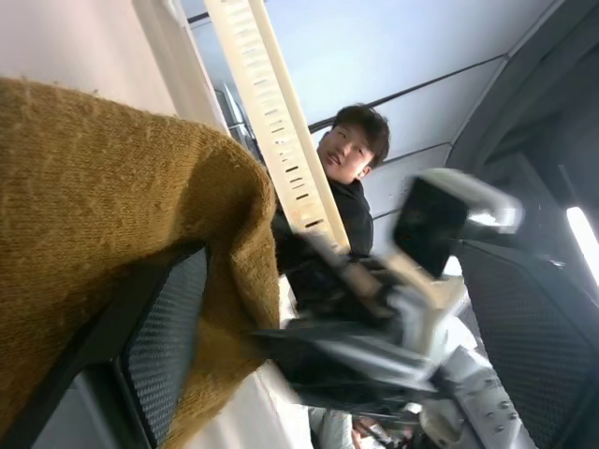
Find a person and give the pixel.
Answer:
[342,200]

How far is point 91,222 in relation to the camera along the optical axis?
70mm

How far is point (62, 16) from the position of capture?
166mm

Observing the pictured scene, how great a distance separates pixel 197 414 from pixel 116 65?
0.200 m

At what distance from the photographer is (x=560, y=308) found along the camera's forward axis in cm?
6.3

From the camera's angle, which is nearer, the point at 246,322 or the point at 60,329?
the point at 60,329

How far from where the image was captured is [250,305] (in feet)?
0.361

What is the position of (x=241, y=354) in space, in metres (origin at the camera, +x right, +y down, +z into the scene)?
(-0.018, 0.038, 0.108)

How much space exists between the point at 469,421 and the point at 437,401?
0.076 feet

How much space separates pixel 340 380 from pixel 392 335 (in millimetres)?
40

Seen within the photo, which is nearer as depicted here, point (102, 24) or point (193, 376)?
point (193, 376)

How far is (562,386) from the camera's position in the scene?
61 millimetres

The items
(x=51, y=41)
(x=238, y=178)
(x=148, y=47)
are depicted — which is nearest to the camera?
(x=238, y=178)

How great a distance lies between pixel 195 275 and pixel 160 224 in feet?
0.048

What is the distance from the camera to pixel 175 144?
0.080 meters

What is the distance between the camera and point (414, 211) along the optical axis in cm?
16.7

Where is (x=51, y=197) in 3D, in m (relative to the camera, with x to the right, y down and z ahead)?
(-0.043, -0.005, 0.063)

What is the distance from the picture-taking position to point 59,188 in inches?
2.50
